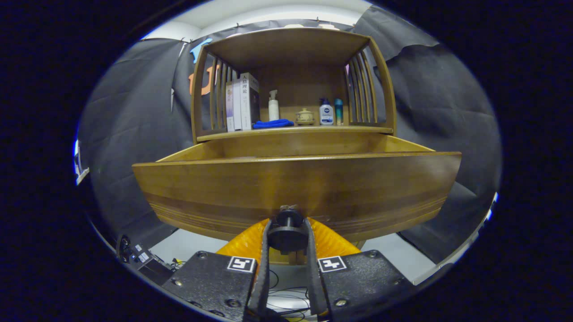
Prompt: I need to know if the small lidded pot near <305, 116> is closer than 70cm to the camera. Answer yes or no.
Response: yes

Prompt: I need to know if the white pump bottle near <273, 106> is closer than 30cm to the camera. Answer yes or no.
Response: no

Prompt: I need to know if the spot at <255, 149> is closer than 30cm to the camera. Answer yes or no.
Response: no

